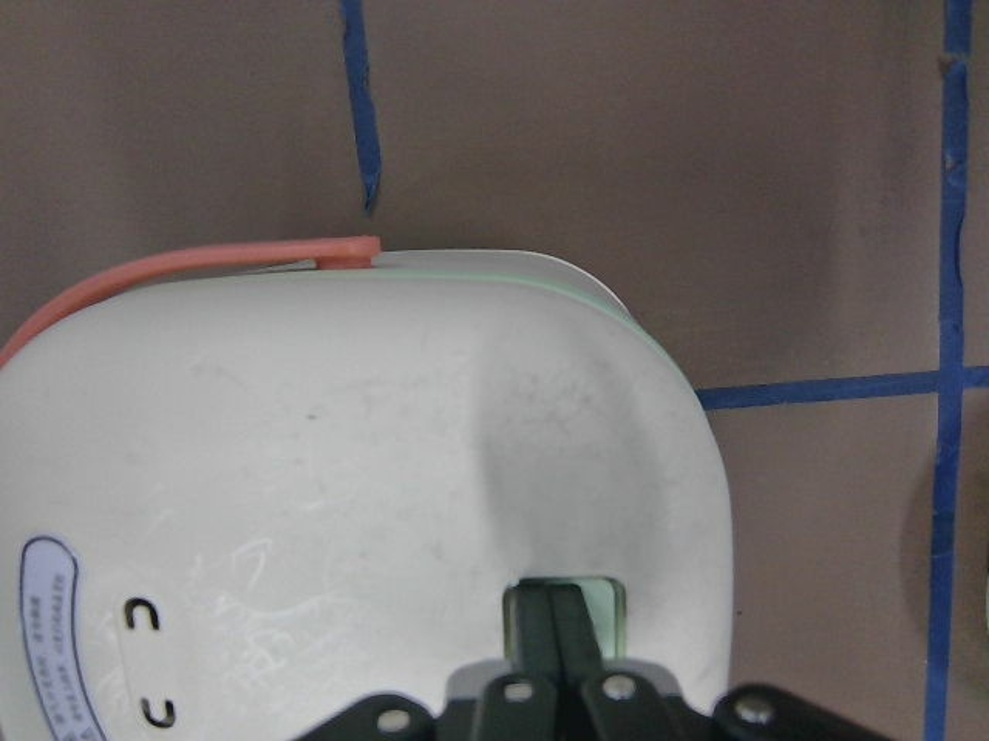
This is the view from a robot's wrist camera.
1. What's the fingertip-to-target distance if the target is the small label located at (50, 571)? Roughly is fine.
roughly 0.11 meters
